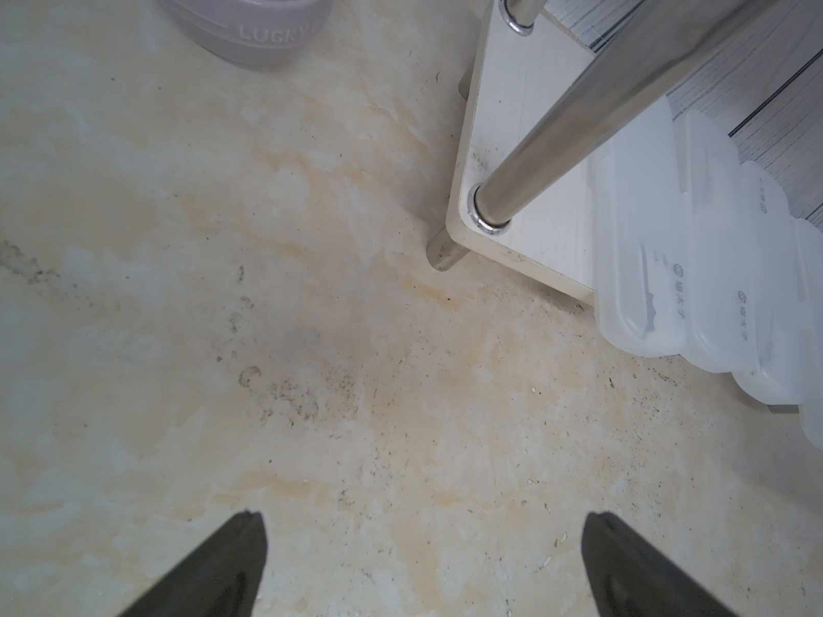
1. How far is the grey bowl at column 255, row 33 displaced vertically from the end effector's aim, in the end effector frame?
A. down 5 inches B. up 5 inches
B. up 5 inches
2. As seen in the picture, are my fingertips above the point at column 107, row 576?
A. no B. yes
B. yes
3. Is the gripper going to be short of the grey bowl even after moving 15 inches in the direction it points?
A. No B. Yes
A. No
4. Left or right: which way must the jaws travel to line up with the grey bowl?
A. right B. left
B. left
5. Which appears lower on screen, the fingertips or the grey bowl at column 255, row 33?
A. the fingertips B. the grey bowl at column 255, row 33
A. the fingertips
